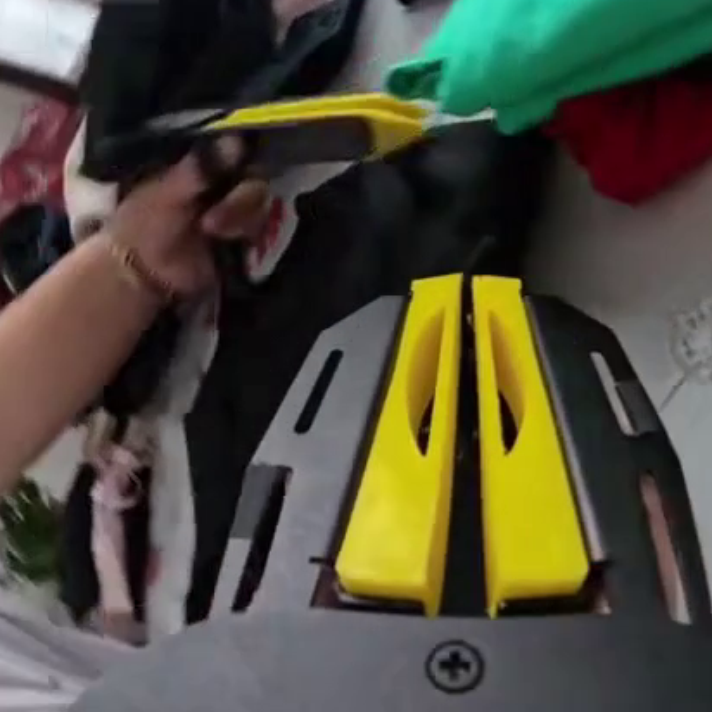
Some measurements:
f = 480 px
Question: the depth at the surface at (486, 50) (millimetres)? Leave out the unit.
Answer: 145

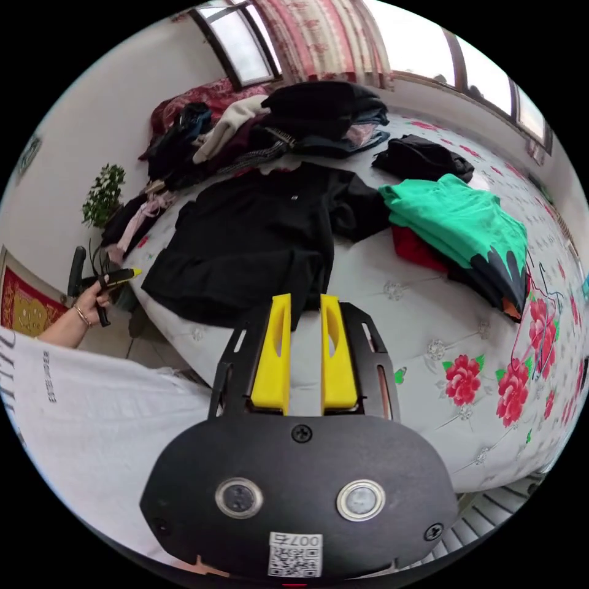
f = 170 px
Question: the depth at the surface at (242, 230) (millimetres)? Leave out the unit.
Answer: 369

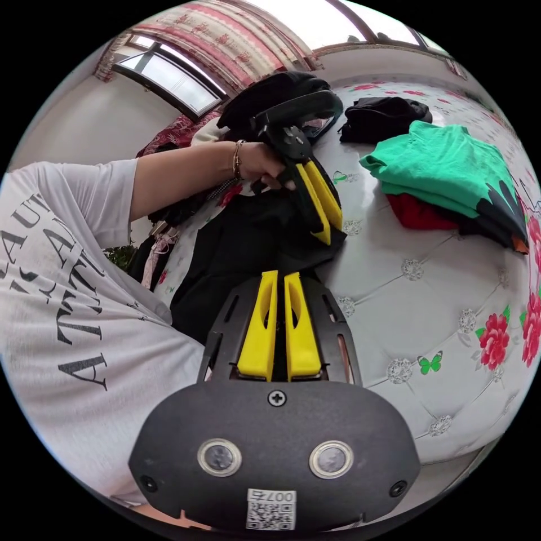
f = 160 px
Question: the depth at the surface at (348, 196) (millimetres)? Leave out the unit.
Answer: 261

